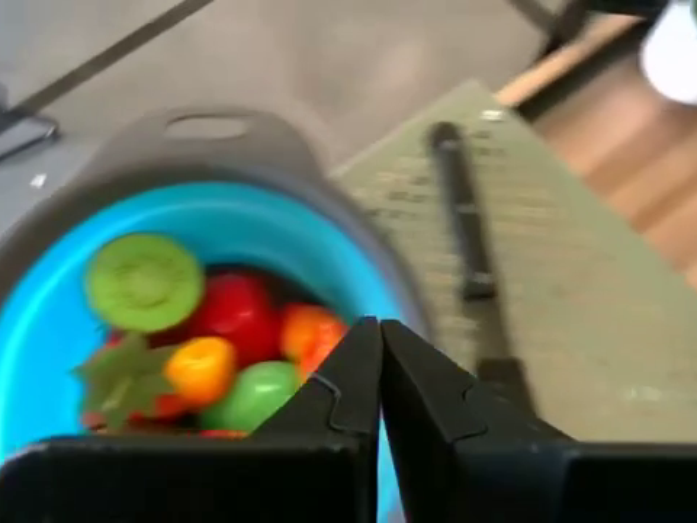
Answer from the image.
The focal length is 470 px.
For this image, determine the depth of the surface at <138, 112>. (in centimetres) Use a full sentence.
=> The distance between the lens and the surface at <138, 112> is 152.7 centimetres.
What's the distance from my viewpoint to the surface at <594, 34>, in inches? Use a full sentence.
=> The distance between the lens and the surface at <594, 34> is 18.4 inches.
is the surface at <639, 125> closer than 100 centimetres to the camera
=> yep
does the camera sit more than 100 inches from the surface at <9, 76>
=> nope
